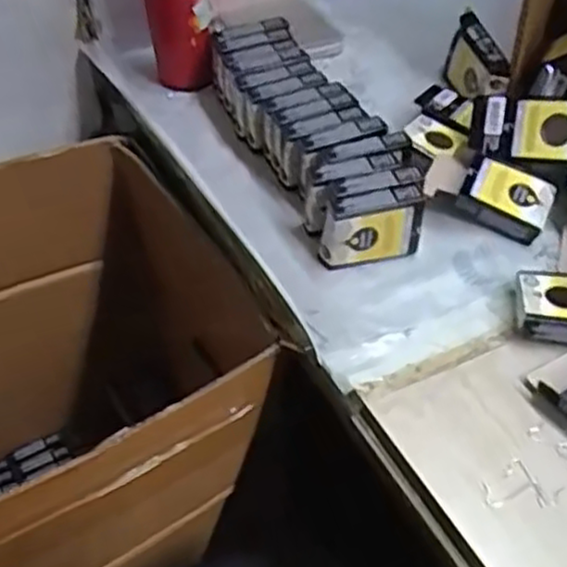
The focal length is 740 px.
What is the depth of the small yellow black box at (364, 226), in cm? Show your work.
Edge pixels: (319, 238), (422, 221)
Physical size ≈ 7.9 cm
Size in pixels = sqrt((422 - 319)^2 + (238 - 221)^2) = 104 px
Distance from the camera = focal length * physical size / size in pixels = 740 * 7.9 / 104 = 56.2 cm
